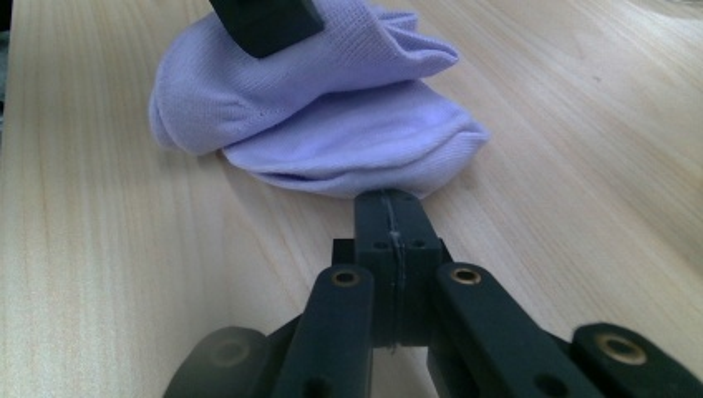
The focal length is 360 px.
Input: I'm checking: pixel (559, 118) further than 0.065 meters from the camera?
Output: yes
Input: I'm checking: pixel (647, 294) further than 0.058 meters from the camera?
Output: yes
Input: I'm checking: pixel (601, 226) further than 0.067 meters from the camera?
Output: yes
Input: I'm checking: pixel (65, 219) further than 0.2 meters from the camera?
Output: no
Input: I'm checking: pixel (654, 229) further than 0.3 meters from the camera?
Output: no
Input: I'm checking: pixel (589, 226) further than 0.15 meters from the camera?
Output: no
